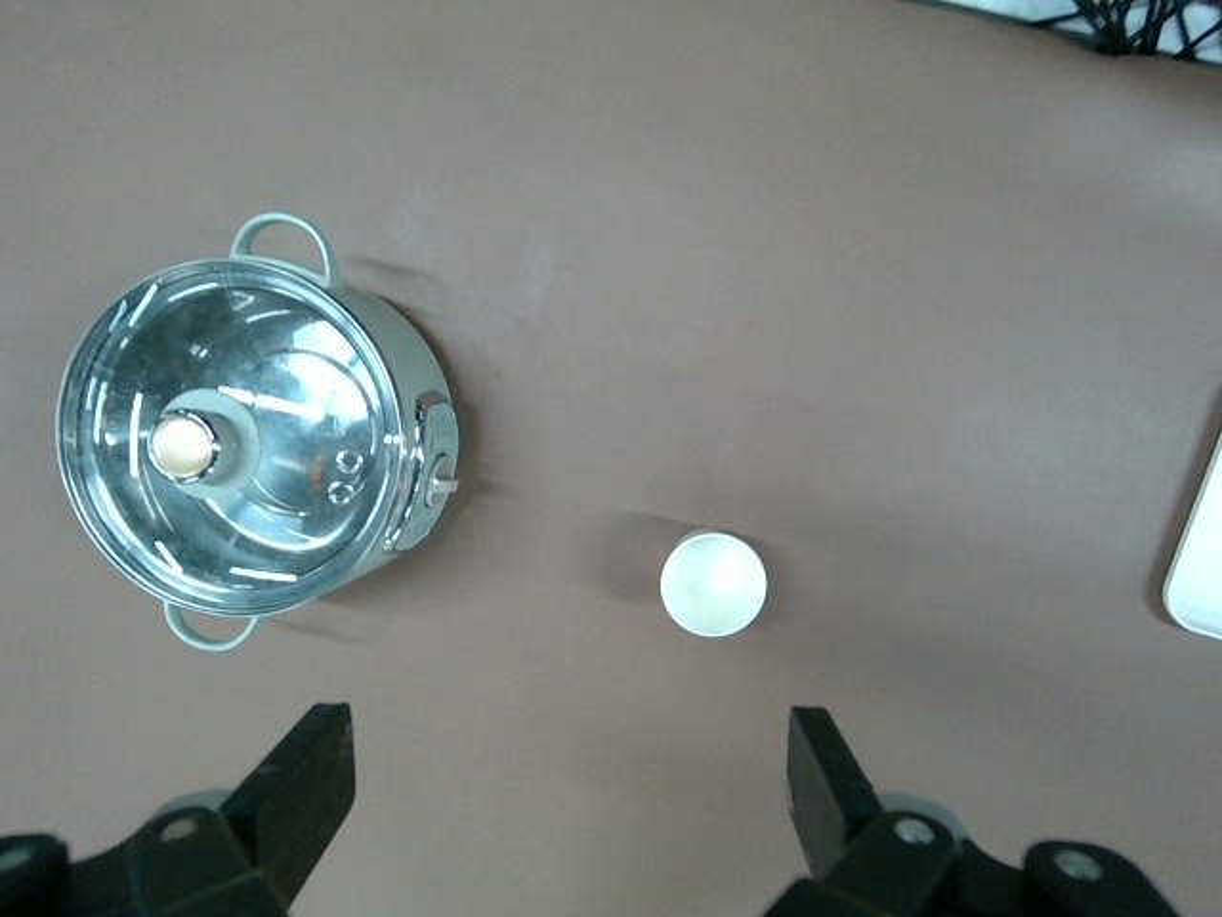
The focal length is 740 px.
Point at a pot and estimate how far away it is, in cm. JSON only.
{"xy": [256, 425], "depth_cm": 46.7}
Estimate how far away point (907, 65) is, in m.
0.583
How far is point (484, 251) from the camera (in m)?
0.611
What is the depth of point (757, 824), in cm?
64.3
